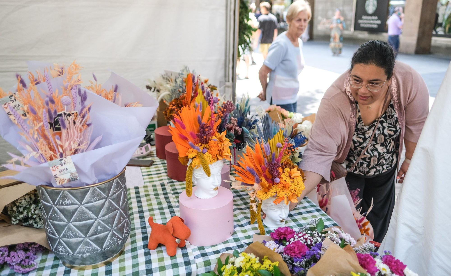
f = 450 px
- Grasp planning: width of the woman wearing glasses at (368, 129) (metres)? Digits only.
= 0.48
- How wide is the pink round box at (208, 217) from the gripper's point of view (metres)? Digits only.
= 0.21
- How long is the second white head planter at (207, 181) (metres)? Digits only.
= 0.16
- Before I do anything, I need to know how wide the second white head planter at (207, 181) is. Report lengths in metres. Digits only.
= 0.11
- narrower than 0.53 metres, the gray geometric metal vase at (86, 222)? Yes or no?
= Yes
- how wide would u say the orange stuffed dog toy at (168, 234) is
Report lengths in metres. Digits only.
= 0.14
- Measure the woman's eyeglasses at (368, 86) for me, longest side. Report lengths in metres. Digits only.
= 0.14
